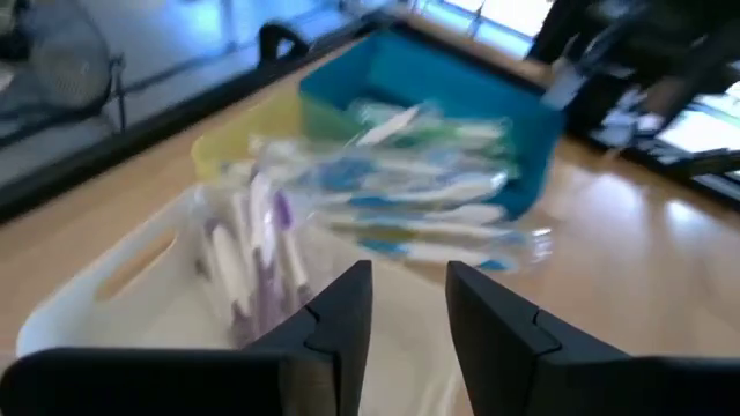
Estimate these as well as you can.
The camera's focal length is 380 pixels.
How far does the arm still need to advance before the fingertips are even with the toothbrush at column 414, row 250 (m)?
0.130 m
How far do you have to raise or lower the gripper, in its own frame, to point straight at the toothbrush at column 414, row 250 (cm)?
5.4 cm down
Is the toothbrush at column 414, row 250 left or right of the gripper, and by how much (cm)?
1.7 cm right
